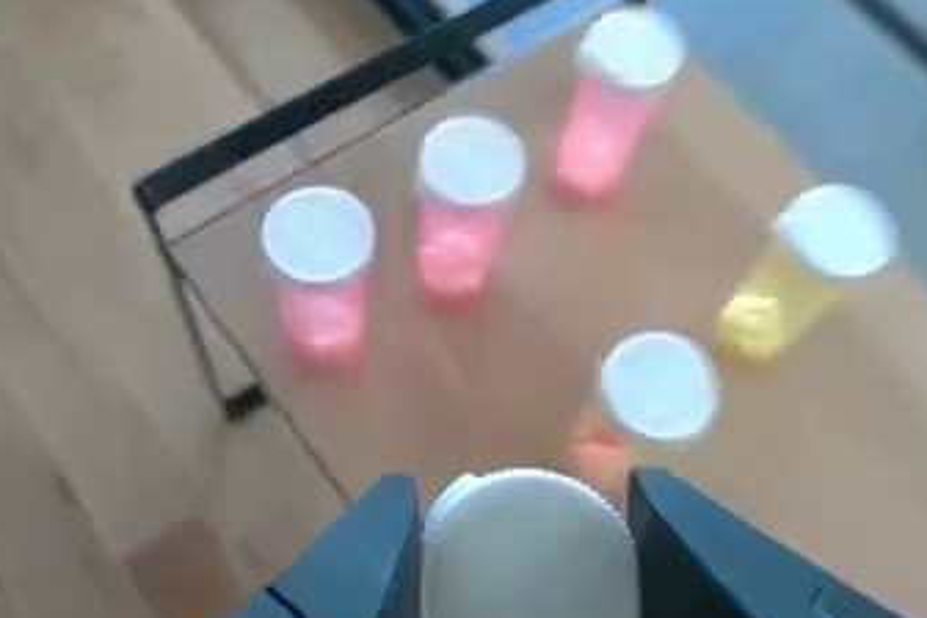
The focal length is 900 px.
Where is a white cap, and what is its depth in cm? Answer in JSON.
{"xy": [318, 230], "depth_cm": 21.7}
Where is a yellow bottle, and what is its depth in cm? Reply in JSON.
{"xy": [831, 246], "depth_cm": 22.6}
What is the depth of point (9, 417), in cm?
40.7
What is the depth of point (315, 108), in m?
0.267
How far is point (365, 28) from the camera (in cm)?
52.1
